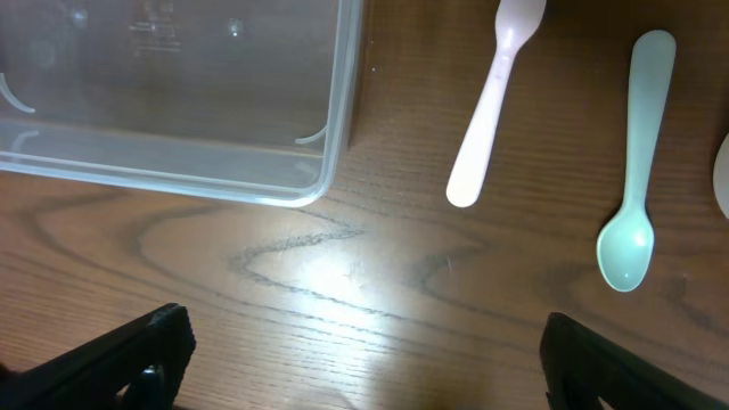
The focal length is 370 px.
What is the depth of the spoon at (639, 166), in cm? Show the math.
True span ≈ 15.9 cm
Edge pixels: (616, 289), (665, 31)
Apparent span = √((665 − 616)² + (289 − 31)²) = 263 px
Distance = focal length × true span ÷ apparent span = 370 × 15.9 ÷ 263 = 22.4 cm
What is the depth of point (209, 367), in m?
0.322
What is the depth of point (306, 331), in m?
0.299
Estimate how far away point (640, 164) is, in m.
0.226
